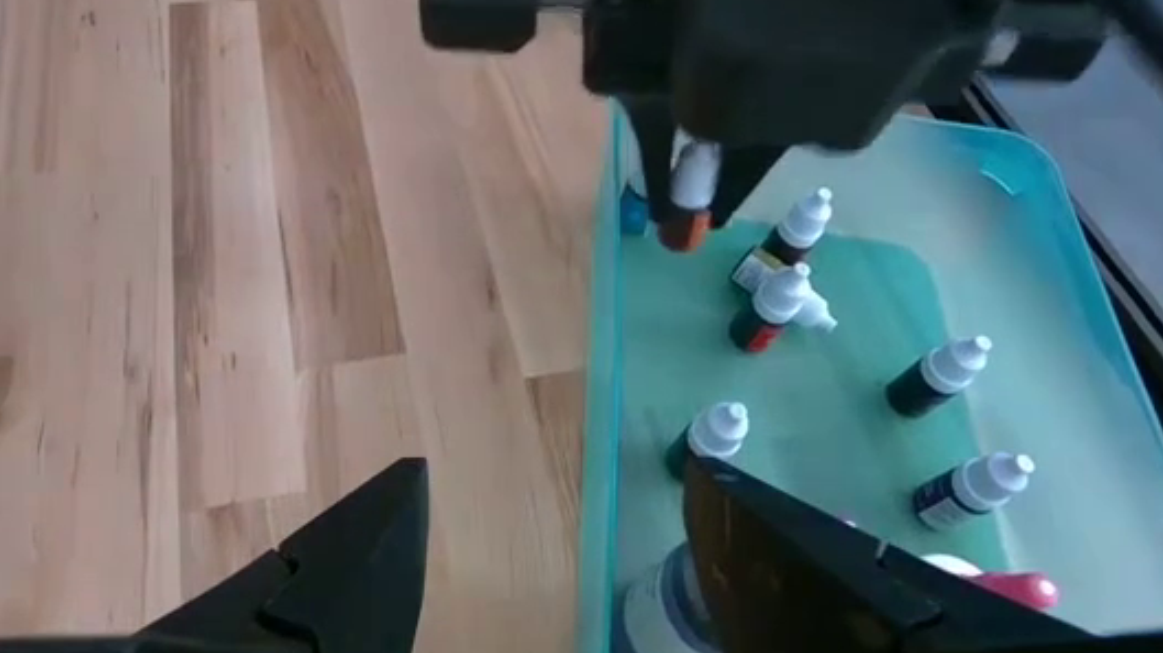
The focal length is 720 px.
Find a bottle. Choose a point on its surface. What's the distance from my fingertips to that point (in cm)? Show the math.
Where the fingertips would meet: pixel (567, 485), depth ≈ 10.9 cm
Bottle: pixel (942, 372), depth ≈ 27.5 cm
Forward = object depth - fingertip depth = 27.5 - 10.9 = 16.6 cm
Right of the fingertips ≈ 16.1 cm
Down from the fingertips ≈ -1.5 cm
Total distance = sqrt(forward^2 + right^2 + down^2) = sqrt(16.6^2 + 16.1^2 + (-1.5)^2) = 23.2 cm
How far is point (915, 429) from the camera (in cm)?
29.9
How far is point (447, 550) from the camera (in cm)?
25.2
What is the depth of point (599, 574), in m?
0.250
